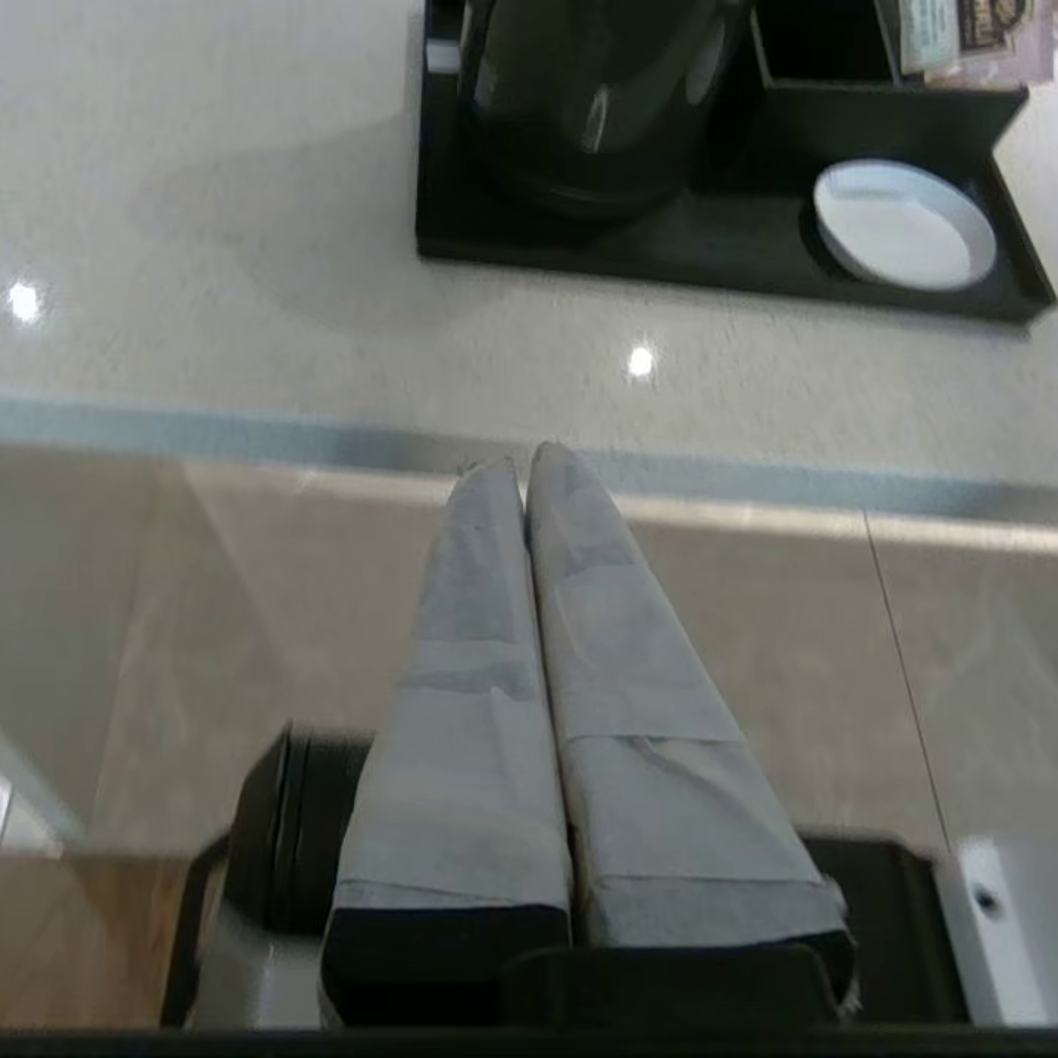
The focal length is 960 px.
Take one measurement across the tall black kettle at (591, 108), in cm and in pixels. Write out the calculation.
Actual span: about 12.7 cm
Edge pixels: (460, 108), (710, 108)
Span in pixels = 710 - 460 = 250 px
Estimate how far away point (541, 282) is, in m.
0.512
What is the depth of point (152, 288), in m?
0.481
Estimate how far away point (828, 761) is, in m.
1.300
